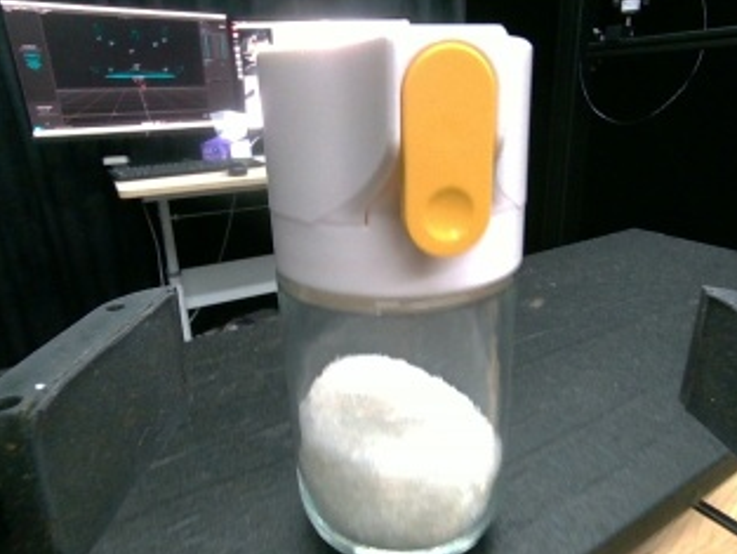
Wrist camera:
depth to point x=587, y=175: 148.5 cm
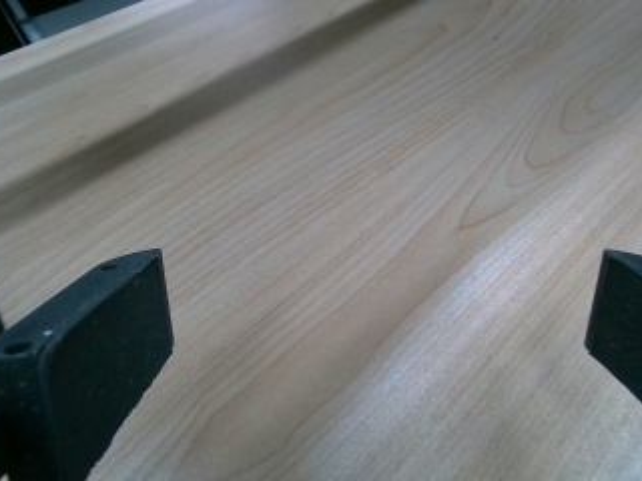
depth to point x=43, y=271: 18.6 cm
